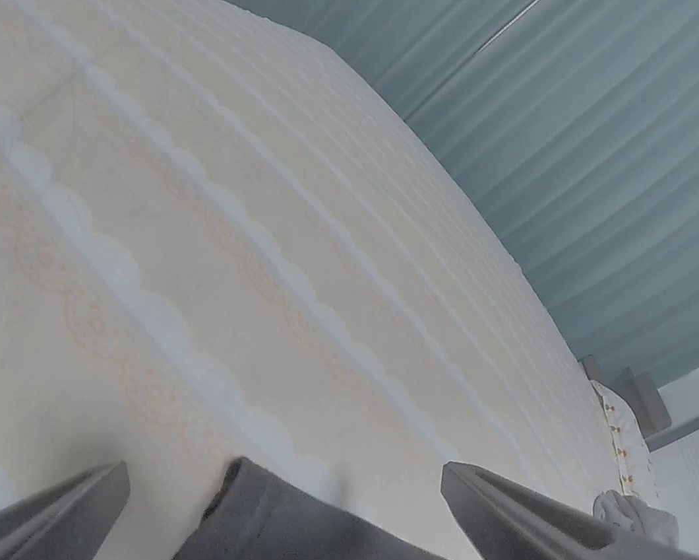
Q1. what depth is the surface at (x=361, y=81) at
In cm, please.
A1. 92.4

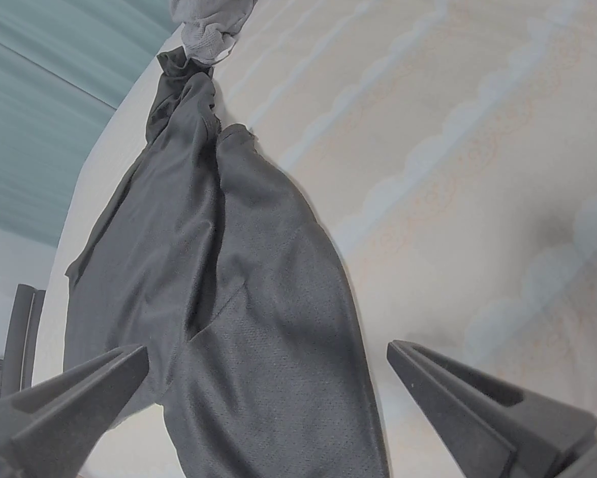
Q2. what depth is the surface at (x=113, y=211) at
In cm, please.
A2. 38.4

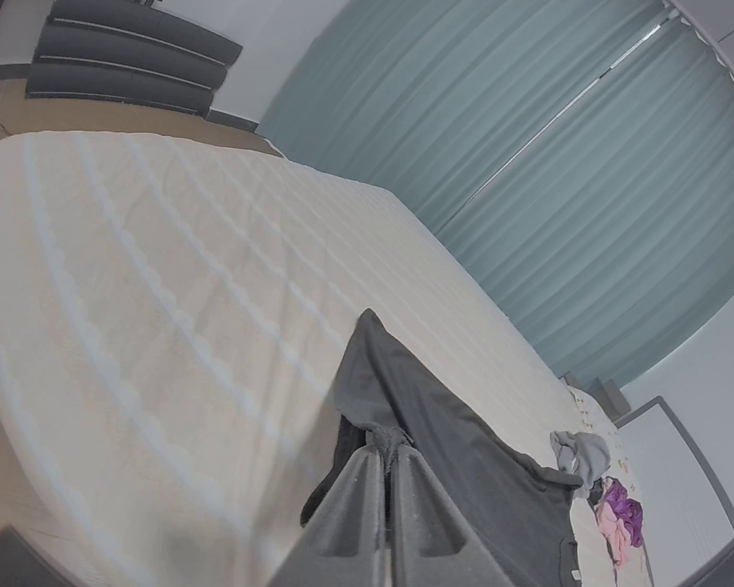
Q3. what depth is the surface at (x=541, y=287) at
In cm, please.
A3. 149.1

